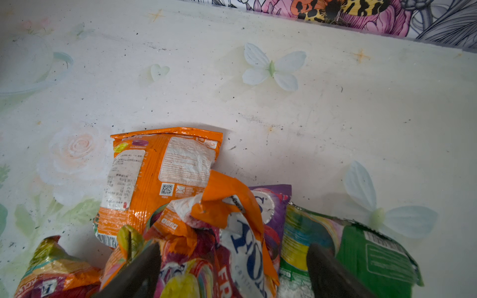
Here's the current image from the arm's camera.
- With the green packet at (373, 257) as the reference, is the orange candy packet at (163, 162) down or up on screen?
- Up.
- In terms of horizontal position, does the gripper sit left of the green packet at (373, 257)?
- Yes.
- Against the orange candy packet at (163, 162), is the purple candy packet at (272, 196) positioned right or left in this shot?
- Right.
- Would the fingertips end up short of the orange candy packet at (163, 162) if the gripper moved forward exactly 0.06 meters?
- Yes.
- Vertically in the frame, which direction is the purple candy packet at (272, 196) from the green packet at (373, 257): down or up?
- Up.
